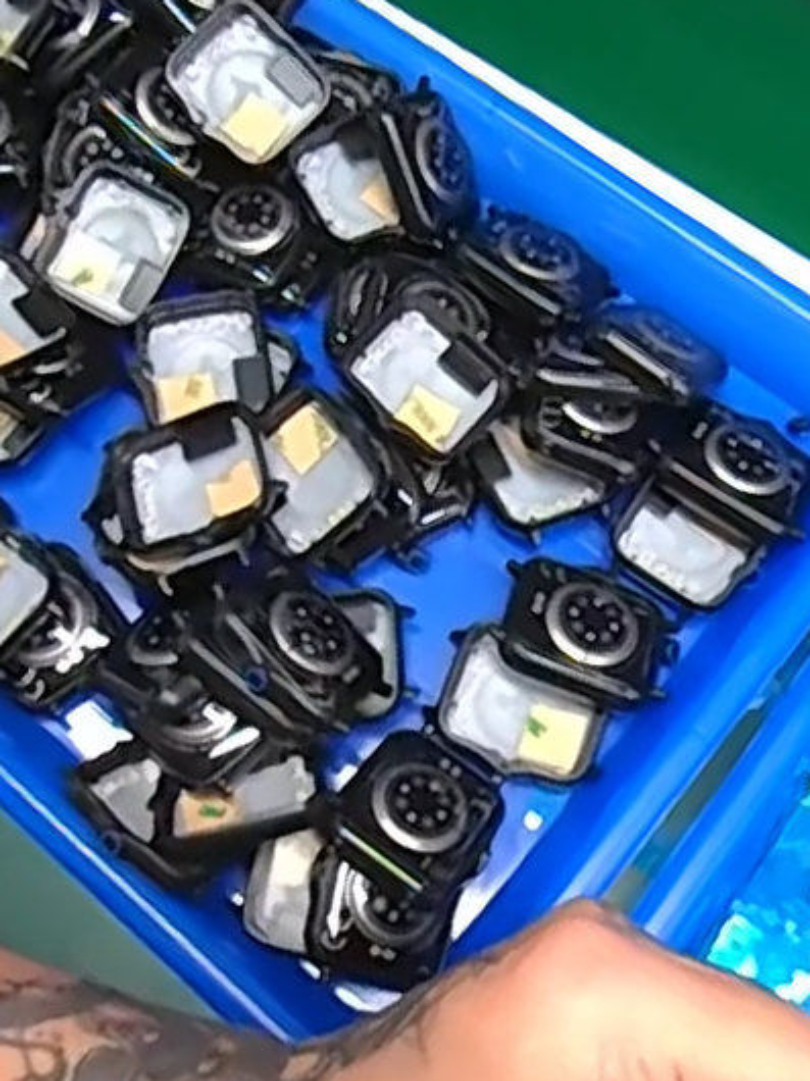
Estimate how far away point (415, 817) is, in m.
0.303
